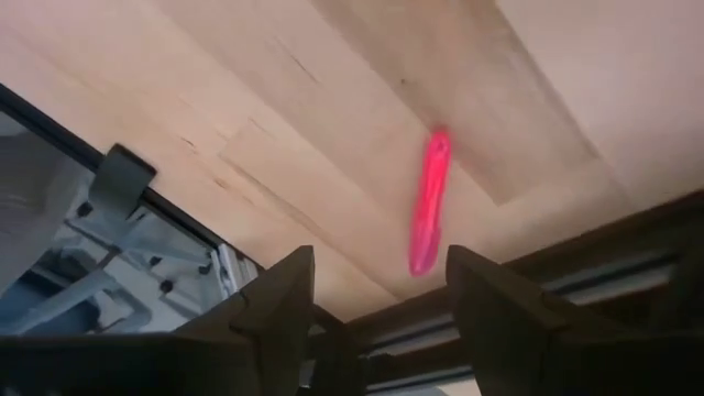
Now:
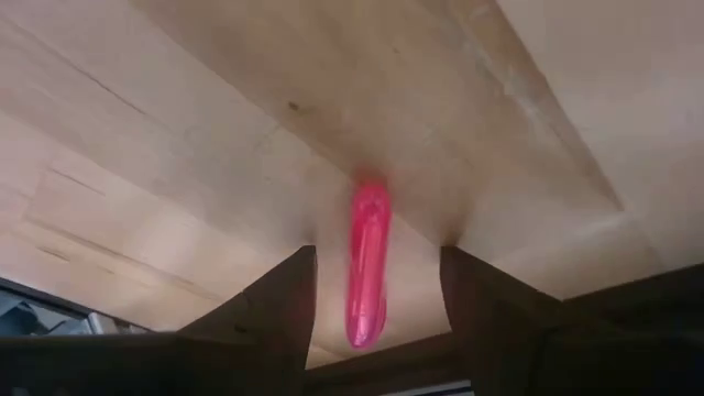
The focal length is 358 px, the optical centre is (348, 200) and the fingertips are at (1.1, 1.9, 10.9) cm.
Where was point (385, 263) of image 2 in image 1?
[443, 192]
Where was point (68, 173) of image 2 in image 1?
[260, 122]
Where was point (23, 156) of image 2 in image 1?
[238, 110]
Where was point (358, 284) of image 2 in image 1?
[424, 206]
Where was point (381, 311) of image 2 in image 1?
[435, 235]
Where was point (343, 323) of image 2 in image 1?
[407, 249]
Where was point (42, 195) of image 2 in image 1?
[236, 137]
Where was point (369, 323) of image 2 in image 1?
[428, 249]
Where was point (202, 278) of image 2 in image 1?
[316, 215]
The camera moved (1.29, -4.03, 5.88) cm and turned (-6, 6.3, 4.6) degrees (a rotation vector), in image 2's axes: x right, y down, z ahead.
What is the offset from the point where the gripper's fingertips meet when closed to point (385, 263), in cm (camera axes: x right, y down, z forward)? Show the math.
Same point in image 1: (443, 192)
Lens distortion: small
Corrected for the turn = (443, 192) rotated by (6, -6.3, -4.6) degrees = (400, 149)
Parallax in y = 149 - 263 = -114 px
Pixels from centre = 149 - 200 = -51 px
Depth = (focal length × move down - pixels from centre × move ahead) / parallax = (358 × (-4.03) - (-51) × 5.88) / (-114) = (-1442.74 - (-299.88)) / (-114) = -1142.86 / (-114) = 10.0 cm
Right of the camera = (x - centre x) × depth / focal length = (385 - 348) × 10.0 / 358 = 1.0 cm
Down from the camera = (y - centre y) × depth / focal length = (263 - 200) × 10.0 / 358 = 1.8 cm
Offset = (right, down, depth) - fingertips = (1.0, 1.8, 10.0) - (1.1, 1.9, 10.9) = (-0.1, -0.1, -0.9) cm
Between the fingers? yes
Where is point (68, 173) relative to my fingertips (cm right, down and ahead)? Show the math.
Same point in image 1: (260, 122)
Lens distortion: small
Corrected for the turn = (260, 122) rotated by (6, -6.3, -4.6) degrees = (206, 88)
Parallax in x = 206 - 68 = 138 px
Pixels from centre = 206 - 348 = -142 px
Depth = (focal length × move right - pixels from centre × move ahead) / parallax = (358 × 1.29 - (-142) × 5.88) / 138 = (461.82 - (-834.96)) / 138 = 1296.78 / 138 = 9.4 cm
Right of the camera = (x - centre x) × depth / focal length = (68 - 348) × 9.4 / 358 = -7.4 cm
Down from the camera = (y - centre y) × depth / focal length = (173 - 200) × 9.4 / 358 = -0.7 cm
Offset = (right, down, depth) - fingertips = (-7.4, -0.7, 9.4) - (1.1, 1.9, 10.9) = (-8.5, -2.6, -1.5) cm
Between the fingers? no
